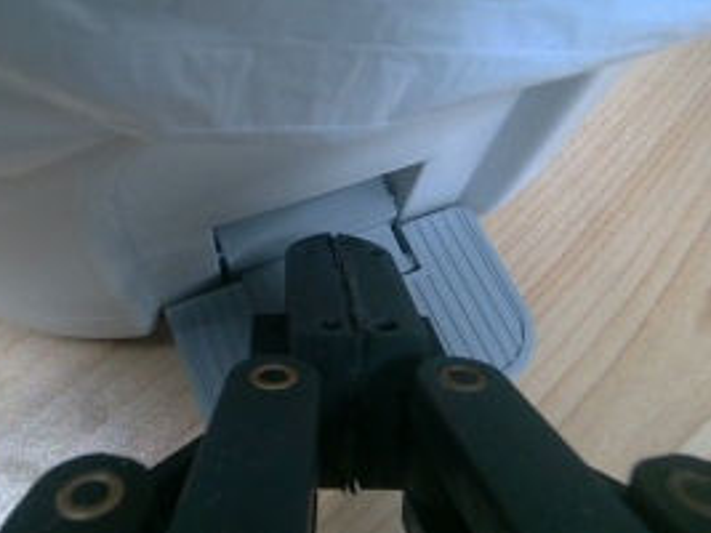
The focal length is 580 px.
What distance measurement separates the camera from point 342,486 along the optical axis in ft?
0.26

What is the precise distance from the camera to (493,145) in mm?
110

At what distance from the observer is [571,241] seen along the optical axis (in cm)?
13.9

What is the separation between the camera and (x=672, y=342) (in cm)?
13.2

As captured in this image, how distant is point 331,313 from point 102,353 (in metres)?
0.06

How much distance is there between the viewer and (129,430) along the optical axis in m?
0.11

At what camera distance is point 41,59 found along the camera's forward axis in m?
0.04

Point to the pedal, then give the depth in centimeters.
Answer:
(470, 286), 11.6 centimeters

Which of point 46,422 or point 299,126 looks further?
point 46,422

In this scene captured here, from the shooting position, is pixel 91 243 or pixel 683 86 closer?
pixel 91 243

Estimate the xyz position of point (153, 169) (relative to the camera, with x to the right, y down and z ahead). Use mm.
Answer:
(-26, -12, 70)

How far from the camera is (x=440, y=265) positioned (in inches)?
4.64

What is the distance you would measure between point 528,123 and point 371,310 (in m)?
0.04

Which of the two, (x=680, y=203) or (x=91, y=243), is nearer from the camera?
(x=91, y=243)

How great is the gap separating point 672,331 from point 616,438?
0.091 ft

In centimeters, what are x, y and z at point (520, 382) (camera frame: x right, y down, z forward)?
(3.3, 2.4, 12.4)

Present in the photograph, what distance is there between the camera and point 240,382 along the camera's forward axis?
0.07 m
